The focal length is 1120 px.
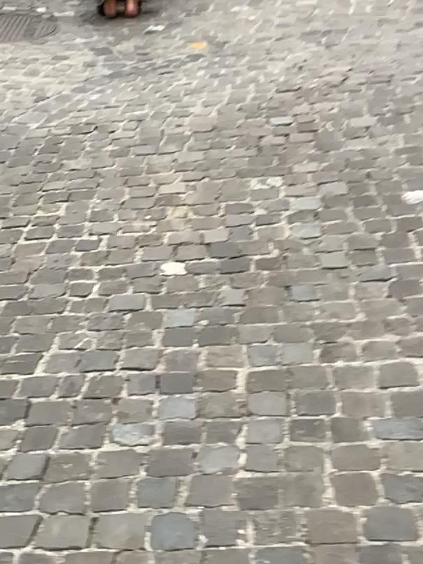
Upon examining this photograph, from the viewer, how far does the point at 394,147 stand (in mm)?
3890

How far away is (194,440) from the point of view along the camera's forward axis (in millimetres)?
2416

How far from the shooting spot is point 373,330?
2771 millimetres

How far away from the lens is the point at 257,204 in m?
3.54

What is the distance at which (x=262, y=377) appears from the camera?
262 cm

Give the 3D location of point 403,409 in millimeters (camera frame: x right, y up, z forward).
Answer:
(414, -271, 2459)

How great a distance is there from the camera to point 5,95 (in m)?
4.79

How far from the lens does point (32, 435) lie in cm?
248

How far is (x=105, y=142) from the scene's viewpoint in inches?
166

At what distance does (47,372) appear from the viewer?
2.72 metres
